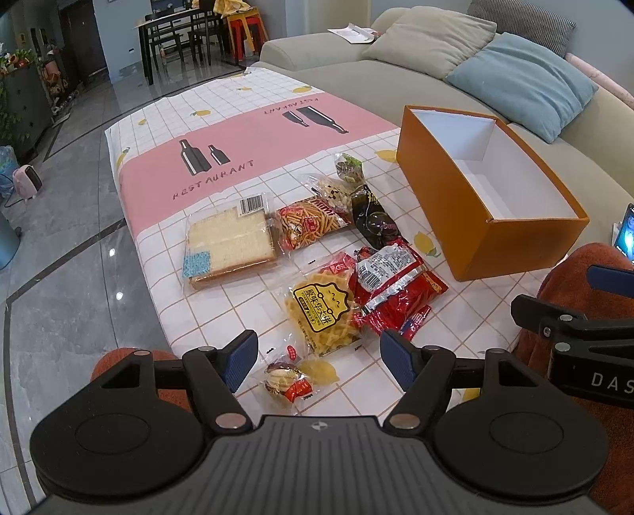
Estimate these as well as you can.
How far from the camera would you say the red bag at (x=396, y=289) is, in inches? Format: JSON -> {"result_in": 11.5}
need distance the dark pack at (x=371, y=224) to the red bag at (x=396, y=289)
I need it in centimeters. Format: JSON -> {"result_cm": 12.1}
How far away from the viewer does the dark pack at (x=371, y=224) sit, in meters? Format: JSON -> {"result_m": 0.384}
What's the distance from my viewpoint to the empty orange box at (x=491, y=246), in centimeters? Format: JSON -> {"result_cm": 29.9}
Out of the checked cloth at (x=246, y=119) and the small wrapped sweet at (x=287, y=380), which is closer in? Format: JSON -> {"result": "small wrapped sweet"}
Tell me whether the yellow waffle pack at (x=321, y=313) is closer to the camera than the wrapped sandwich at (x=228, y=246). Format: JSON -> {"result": true}
